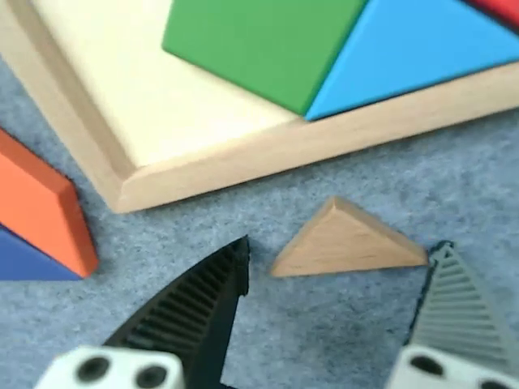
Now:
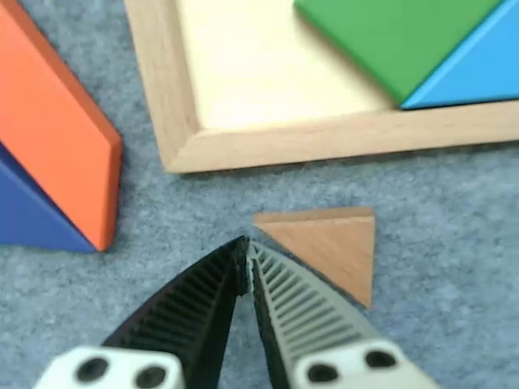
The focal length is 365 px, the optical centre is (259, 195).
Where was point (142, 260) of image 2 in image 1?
[129, 275]
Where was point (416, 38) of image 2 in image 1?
[294, 52]
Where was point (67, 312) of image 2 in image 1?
[87, 320]
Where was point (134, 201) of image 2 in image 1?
[104, 230]
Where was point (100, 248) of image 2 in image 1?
[85, 276]
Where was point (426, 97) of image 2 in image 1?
[324, 106]
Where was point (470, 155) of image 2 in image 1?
[402, 141]
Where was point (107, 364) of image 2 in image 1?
on the gripper
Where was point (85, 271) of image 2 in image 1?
[89, 289]
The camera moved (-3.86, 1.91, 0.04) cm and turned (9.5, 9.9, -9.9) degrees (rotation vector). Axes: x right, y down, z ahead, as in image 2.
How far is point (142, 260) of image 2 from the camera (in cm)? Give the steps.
In image 1: (129, 275)
Lens distortion: small
With the camera's turn undone = (129, 275) rotated by (-9.5, -9.9, 9.9) degrees = (24, 318)
Parallax in x = 24 - 142 = -118 px
Pixels from centre = 24 - 259 = -235 px
Depth = (focal length * move right - pixels from centre * move ahead) / parallax = (365 * (-3.86) - (-235) * 0.04) / (-118) = (-1408.9 - (-9.4)) / (-118) = -1399.5 / (-118) = 11.9 cm
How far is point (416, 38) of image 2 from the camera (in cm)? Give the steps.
In image 1: (294, 52)
Lens distortion: small
With the camera's turn undone = (294, 52) rotated by (-9.5, -9.9, 9.9) degrees = (249, 121)
Parallax in x = 249 - 416 = -167 px
Pixels from centre = 249 - 259 = -10 px
Depth = (focal length * move right - pixels from centre * move ahead) / parallax = (365 * (-3.86) - (-10) * 0.04) / (-167) = (-1408.9 - (-0.4)) / (-167) = -1408.5 / (-167) = 8.4 cm
